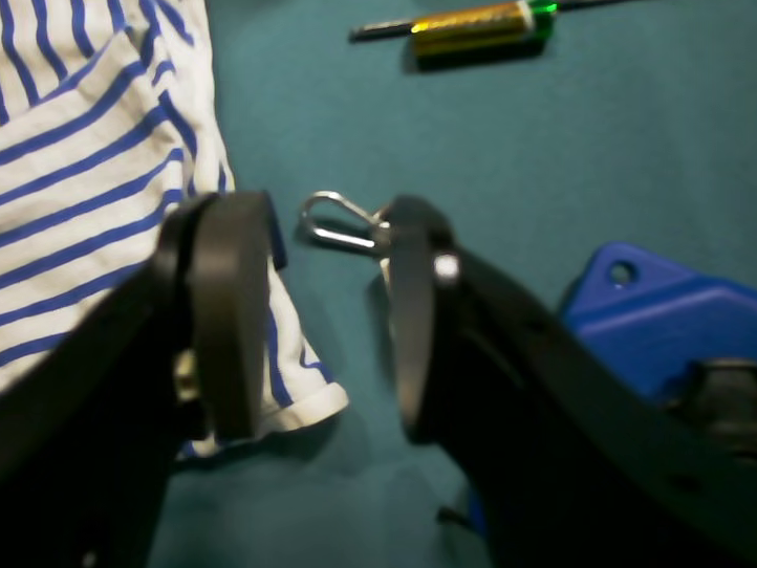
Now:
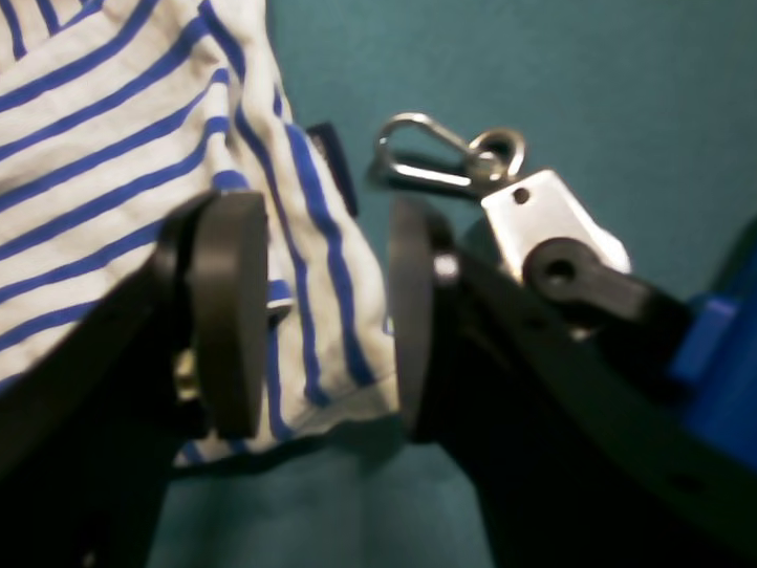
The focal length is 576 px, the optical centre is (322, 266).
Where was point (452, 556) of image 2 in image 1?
[355, 536]
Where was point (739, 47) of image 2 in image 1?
[569, 151]
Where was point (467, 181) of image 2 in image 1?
[371, 244]
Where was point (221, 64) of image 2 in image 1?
[177, 144]
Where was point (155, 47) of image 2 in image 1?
[122, 124]
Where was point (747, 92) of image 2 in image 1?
[573, 185]
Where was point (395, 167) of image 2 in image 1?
[316, 230]
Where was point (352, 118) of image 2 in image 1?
[283, 189]
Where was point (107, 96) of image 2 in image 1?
[80, 160]
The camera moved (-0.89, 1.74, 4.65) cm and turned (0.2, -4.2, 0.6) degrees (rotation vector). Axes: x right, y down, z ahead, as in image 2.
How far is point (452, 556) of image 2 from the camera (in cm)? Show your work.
Same point in image 1: (355, 536)
Lens distortion: small
With the camera's turn undone = (355, 536) rotated by (-0.2, 4.2, -0.6) degrees = (401, 540)
Shift in x = 401 - 452 = -51 px
Pixels from centre = 401 - 322 = 79 px
Depth = (focal length * move right - pixels from centre * move ahead) / shift = (576 * (-0.89) - 79 * 4.65) / (-51) = (-512.64 - 367.35) / (-51) = -879.99 / (-51) = 17.3 cm
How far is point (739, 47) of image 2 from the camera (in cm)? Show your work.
Same point in image 1: (569, 151)
Lens distortion: small
With the camera's turn undone = (569, 151) rotated by (-0.2, 4.2, -0.6) degrees = (619, 146)
Shift in x = 619 - 739 = -120 px
Pixels from centre = 619 - 322 = 297 px
Depth = (focal length * move right - pixels from centre * move ahead) / shift = (576 * (-0.89) - 297 * 4.65) / (-120) = (-512.64 - 1381.05) / (-120) = -1893.69 / (-120) = 15.8 cm
